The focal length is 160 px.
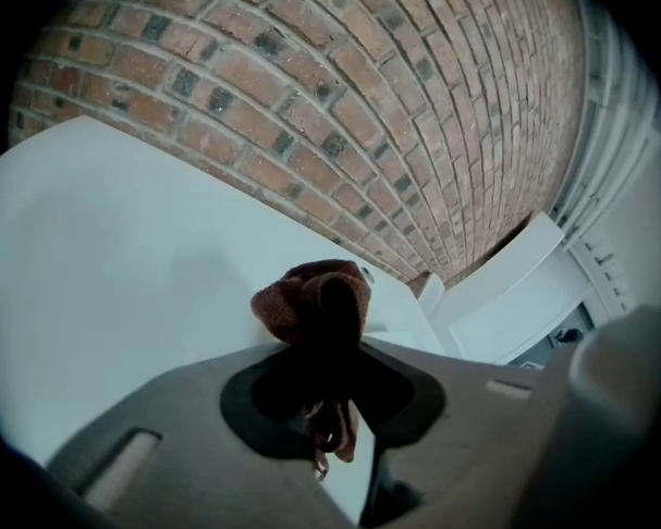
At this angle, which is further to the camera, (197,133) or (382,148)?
(382,148)

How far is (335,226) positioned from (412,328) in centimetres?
40.7

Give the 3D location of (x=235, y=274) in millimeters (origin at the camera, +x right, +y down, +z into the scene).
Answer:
(-110, 13, 175)

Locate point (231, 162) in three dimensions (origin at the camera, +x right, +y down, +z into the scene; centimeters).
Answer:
(-17.2, -17.5, 22.9)

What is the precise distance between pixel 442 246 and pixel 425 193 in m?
0.39

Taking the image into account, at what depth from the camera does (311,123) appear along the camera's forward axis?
0.22 meters

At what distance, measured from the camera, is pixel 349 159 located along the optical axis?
285 millimetres

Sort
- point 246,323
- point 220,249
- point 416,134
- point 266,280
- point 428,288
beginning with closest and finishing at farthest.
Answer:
point 246,323
point 220,249
point 266,280
point 416,134
point 428,288

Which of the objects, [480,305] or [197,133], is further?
[480,305]

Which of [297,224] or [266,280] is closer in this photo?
[266,280]

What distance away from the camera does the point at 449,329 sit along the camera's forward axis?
102.4cm

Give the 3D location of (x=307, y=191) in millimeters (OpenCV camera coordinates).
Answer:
(-47, -151, 317)

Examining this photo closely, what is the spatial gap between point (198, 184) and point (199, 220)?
8.0 cm

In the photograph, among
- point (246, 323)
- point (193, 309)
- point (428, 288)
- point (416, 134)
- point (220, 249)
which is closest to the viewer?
point (193, 309)

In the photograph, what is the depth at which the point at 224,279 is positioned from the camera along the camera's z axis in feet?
0.53

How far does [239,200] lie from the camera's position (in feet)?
0.82

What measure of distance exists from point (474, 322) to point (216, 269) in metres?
1.45

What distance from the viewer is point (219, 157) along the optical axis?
214 mm

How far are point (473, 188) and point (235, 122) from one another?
68.9 cm

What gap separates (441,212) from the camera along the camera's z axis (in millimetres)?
483

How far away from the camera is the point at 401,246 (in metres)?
0.57

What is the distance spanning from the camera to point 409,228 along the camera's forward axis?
1.647 ft

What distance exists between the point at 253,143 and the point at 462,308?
145.4 centimetres
